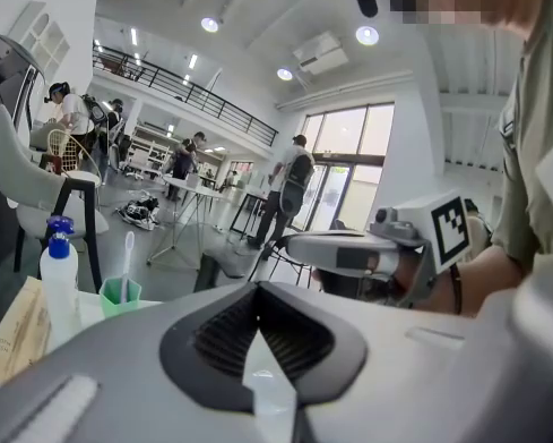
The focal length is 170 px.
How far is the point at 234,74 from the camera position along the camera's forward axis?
14.651ft

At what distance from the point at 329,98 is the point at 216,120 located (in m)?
3.71

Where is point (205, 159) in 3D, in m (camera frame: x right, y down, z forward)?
(-2.515, -2.206, 5.450)

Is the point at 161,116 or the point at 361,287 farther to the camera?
the point at 161,116

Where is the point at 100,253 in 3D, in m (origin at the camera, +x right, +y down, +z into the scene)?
(-1.222, 0.268, 0.833)

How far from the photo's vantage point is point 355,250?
0.15 meters

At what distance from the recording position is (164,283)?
0.98 metres

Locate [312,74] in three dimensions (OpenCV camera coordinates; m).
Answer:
(1.263, -4.448, 4.133)

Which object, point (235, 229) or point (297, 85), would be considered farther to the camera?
point (297, 85)

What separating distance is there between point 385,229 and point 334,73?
6.36m

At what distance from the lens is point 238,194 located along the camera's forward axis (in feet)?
17.68

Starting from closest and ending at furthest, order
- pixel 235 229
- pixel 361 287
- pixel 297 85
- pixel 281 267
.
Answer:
pixel 361 287
pixel 281 267
pixel 235 229
pixel 297 85

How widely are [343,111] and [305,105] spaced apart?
1355 mm

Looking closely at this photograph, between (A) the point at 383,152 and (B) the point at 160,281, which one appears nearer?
(B) the point at 160,281

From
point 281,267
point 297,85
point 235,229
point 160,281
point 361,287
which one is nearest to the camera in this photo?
point 361,287

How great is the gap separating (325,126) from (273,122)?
207.6cm

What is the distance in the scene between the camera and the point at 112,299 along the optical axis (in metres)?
0.20

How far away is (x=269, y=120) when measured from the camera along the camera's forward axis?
19.332 ft

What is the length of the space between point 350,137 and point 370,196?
73.65 inches

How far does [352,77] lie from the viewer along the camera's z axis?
3.72 metres

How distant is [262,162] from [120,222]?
5.54 meters

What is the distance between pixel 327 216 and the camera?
15.452 feet

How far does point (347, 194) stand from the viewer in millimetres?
4400
